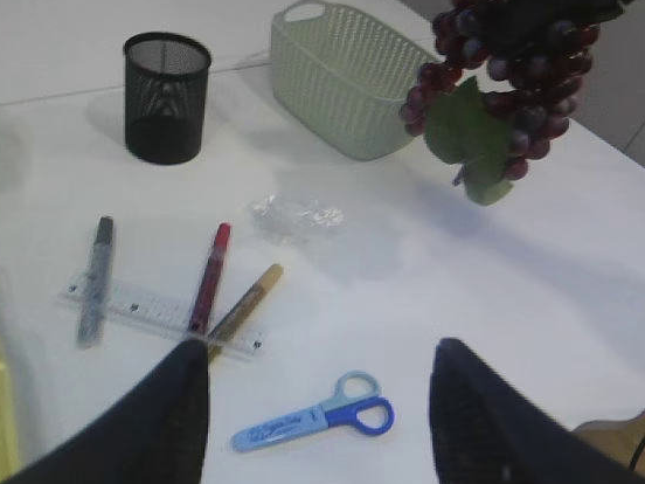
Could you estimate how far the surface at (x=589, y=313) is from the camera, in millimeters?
578 millimeters
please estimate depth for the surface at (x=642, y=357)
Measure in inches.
21.7 inches
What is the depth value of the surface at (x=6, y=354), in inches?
16.2 inches
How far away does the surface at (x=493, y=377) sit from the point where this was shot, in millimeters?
101 millimeters
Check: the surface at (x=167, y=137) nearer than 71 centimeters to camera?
yes
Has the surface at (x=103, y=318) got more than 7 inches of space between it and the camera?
yes
